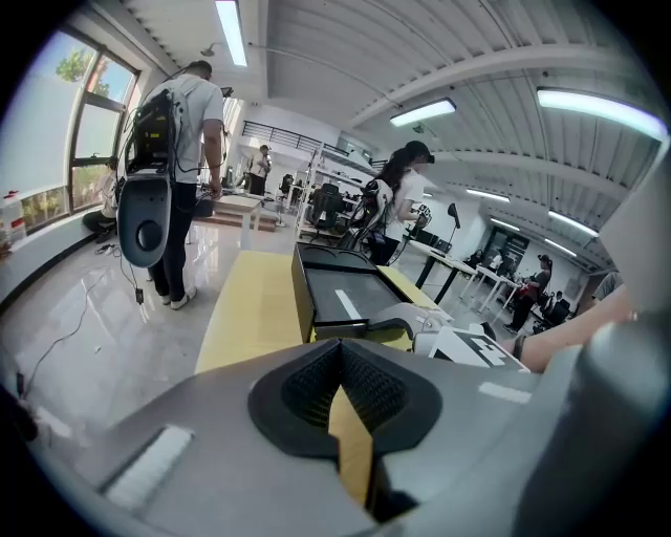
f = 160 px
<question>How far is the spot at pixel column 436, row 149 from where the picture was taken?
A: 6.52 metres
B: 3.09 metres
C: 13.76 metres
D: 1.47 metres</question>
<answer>C</answer>
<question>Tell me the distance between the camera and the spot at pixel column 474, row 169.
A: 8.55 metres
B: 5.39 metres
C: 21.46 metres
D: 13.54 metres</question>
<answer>D</answer>
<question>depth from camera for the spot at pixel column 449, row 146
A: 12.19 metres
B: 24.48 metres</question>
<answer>A</answer>
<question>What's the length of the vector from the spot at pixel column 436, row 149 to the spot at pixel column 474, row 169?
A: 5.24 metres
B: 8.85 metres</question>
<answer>A</answer>
